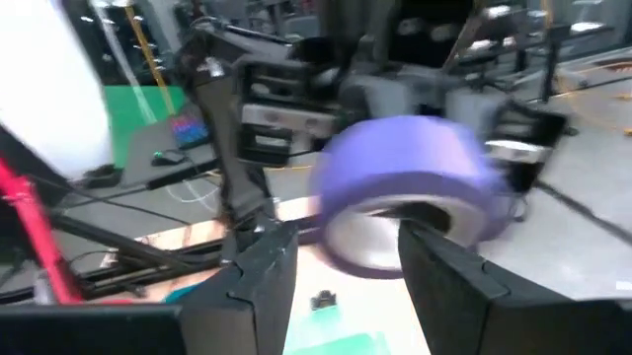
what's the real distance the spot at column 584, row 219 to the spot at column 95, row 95 Somewhere around 389.1 centimeters.
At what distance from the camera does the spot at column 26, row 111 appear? Its depth is about 258.7 centimeters.
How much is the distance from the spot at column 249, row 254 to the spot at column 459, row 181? Roughly 6.0 centimeters in a straight line.
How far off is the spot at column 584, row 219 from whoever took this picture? Somewhere near 167.7 centimeters.
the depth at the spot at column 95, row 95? About 299.2 centimeters.
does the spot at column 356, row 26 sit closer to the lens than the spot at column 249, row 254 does No.
